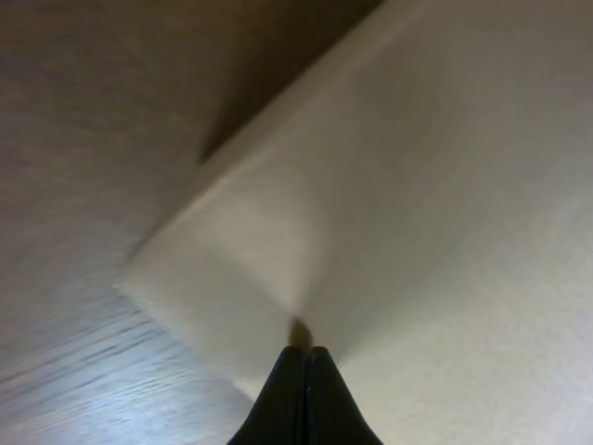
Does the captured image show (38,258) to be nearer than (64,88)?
No

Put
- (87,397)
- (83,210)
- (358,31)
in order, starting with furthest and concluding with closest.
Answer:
(87,397)
(83,210)
(358,31)

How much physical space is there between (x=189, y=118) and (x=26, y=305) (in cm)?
12.9

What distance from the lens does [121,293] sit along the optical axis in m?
0.205

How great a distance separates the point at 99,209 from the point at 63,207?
16mm

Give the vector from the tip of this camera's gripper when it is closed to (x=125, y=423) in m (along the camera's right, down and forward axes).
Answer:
(-0.103, 0.083, 0.141)

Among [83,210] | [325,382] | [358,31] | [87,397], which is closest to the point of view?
[325,382]

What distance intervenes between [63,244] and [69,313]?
0.039 meters

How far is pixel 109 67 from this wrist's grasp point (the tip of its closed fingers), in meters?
0.146

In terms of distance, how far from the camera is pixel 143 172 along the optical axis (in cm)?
18.4

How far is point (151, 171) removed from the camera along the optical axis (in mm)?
184

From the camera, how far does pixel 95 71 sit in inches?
6.63

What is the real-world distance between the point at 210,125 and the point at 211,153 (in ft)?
0.040

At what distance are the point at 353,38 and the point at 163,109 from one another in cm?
8.6

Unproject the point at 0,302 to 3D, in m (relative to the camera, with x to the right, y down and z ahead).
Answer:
(-0.148, 0.040, 0.205)

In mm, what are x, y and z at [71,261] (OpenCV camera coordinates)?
(-110, 19, 198)

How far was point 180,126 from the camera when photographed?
178 mm

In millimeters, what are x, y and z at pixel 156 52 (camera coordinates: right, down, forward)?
(-57, -70, 167)

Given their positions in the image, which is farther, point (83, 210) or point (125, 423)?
point (125, 423)

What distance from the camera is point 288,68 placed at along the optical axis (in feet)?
0.558

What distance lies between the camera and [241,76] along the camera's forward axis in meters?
0.171

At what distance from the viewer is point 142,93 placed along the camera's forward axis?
17.2 centimetres

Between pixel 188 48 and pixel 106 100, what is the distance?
0.042 m

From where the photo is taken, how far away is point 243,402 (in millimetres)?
234

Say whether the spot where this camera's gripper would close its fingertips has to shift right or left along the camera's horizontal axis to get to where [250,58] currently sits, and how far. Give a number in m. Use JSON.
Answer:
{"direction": "left", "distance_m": 0.022}

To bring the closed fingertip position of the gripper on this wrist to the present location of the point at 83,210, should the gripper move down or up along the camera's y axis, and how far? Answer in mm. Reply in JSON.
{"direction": "up", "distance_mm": 39}

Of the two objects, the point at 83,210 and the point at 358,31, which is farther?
the point at 83,210
